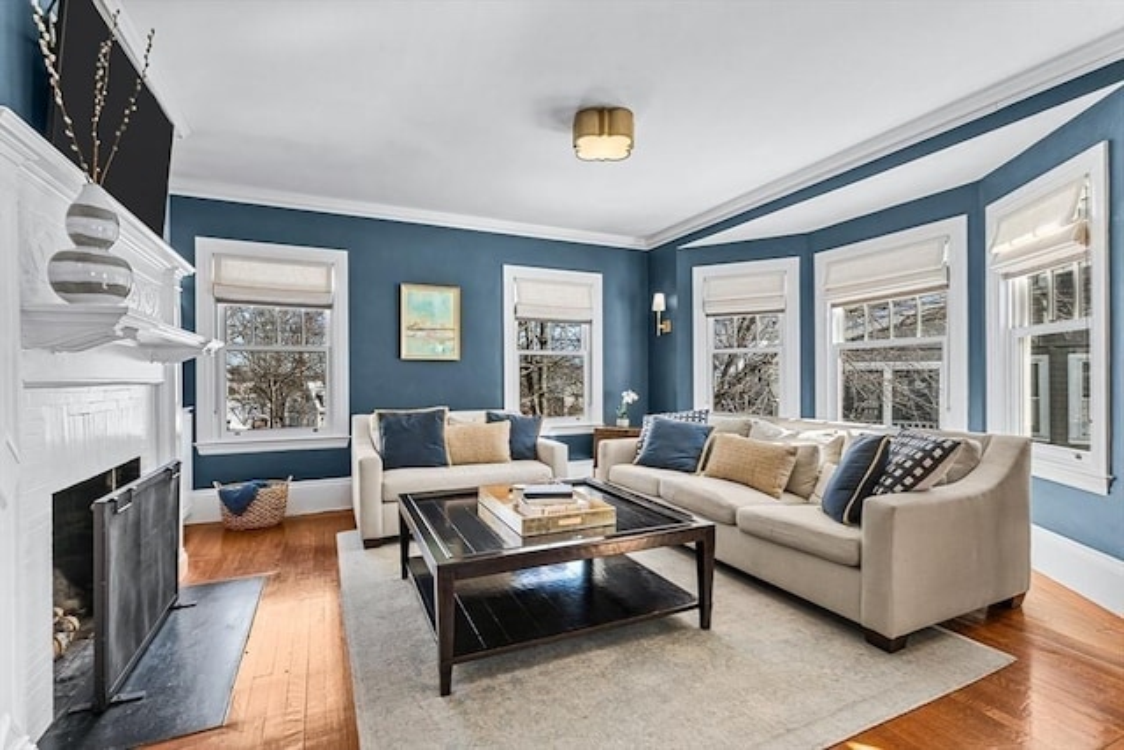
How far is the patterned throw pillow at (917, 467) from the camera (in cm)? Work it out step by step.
Edges: (874, 494), (962, 441)
Actual span ≈ 43.9 cm
Apparent span = √((962 - 874)² + (494 - 441)²) = 103 px
Focal length ≈ 560 px
Depth = focal length × actual span / apparent span = 560 × 43.9 / 103 = 238.7 cm
